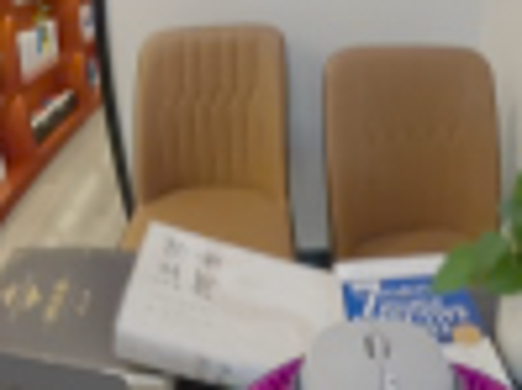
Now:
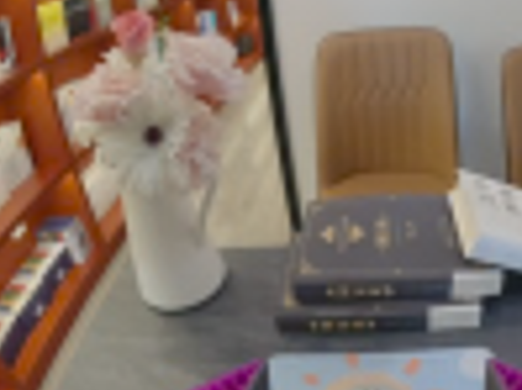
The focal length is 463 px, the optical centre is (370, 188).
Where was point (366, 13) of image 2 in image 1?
[201, 8]
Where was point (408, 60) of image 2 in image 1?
[236, 62]
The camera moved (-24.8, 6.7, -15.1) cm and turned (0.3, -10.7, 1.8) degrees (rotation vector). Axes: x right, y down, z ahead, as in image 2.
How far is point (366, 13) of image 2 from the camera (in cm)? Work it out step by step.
Same point in image 1: (201, 8)
Lens distortion: too large to triangulate
Estimated depth ≈ 137.4 cm
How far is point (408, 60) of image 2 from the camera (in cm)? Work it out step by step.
Same point in image 1: (236, 62)
Lens distortion: too large to triangulate
Estimated depth ≈ 130.4 cm
